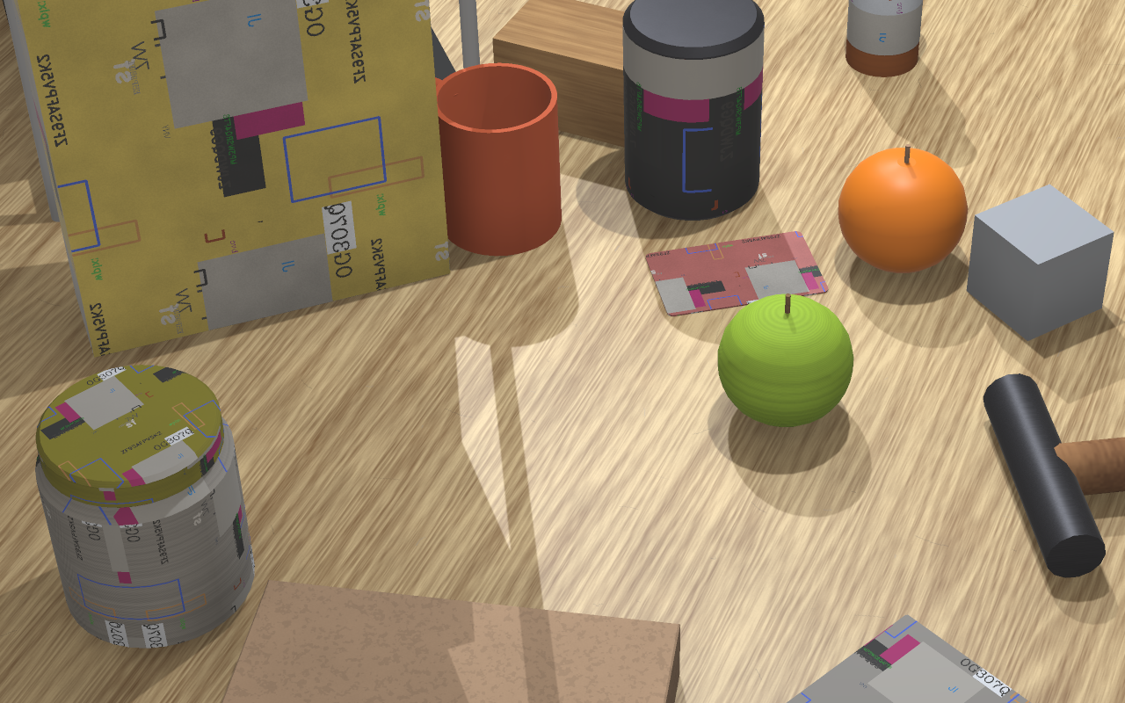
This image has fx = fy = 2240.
Q1. Set the gripper width for the block at (1039, 261): how wide is it?
A1. 0.080 metres

Q2. Determine the length of the mug.
A2. 0.102 metres

Q3. To pick up the mug, how wide is it across?
A3. 0.061 metres

Q4. width of the jar?
A4. 0.083 metres

Q5. Would you say the block at (1039, 261) or the jar is farther from the camera?
A5. The block

